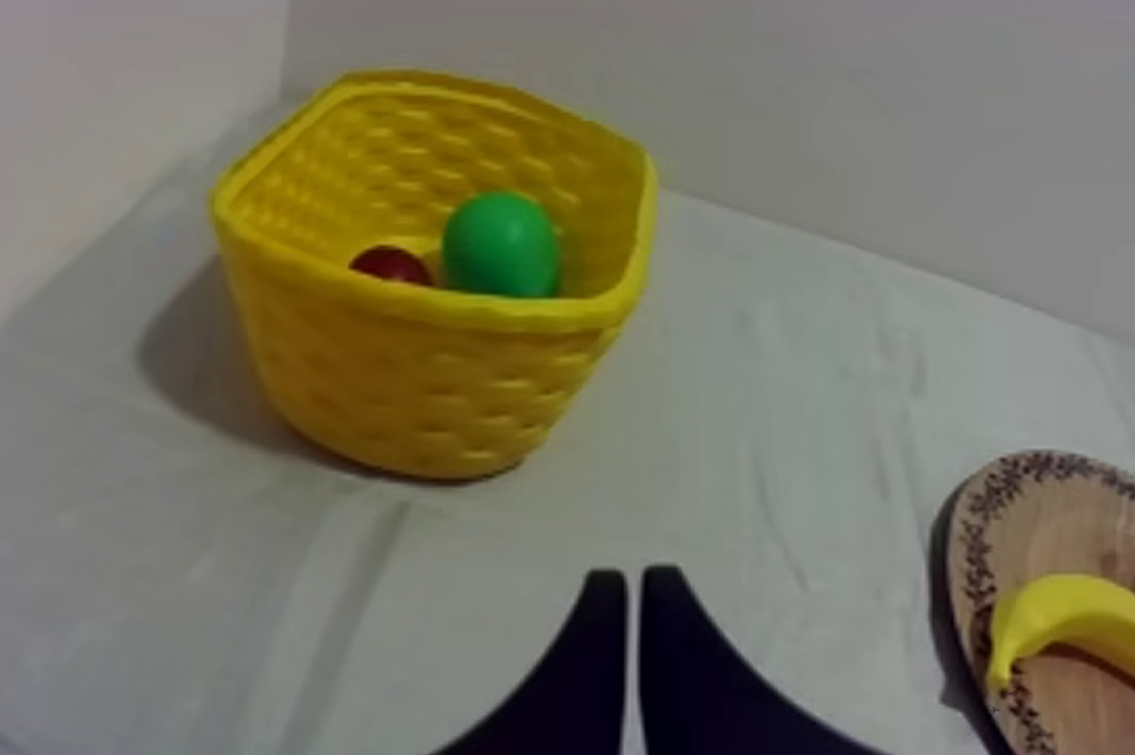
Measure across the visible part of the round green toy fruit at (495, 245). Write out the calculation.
Physical span ≈ 6.0 cm
Opposite edges: (443, 245), (558, 245)
Span in pixels = 558 - 443 = 115 px
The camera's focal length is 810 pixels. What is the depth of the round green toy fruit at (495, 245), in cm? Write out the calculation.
Distance from the camera = focal length · physical span / span in pixels = 810 · 6.0 / 115 = 42.3 cm
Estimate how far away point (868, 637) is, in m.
0.335
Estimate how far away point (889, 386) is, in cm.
50.3
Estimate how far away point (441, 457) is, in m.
0.323
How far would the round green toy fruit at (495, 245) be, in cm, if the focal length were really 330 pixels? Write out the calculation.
Distance from the camera = focal length · physical span / span in pixels = 330 · 6.0 / 115 = 17.2 cm
